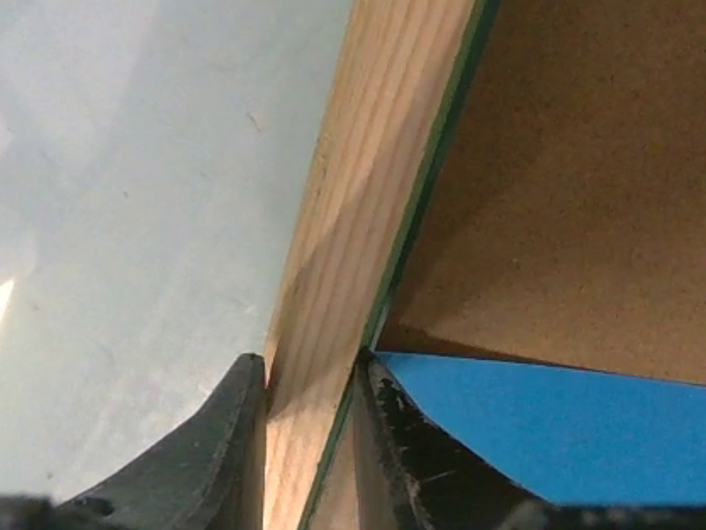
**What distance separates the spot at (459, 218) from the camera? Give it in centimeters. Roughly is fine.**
It's about 14 centimeters away.

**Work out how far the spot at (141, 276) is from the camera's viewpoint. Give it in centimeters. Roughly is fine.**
About 17 centimeters.

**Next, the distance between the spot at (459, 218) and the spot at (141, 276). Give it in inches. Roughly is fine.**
The distance is about 3 inches.

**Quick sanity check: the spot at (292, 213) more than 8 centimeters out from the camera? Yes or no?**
Yes.

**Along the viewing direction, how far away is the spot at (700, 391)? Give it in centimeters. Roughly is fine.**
Looks like 14 centimeters.

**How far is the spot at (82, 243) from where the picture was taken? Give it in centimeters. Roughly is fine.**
Roughly 17 centimeters from the viewpoint.

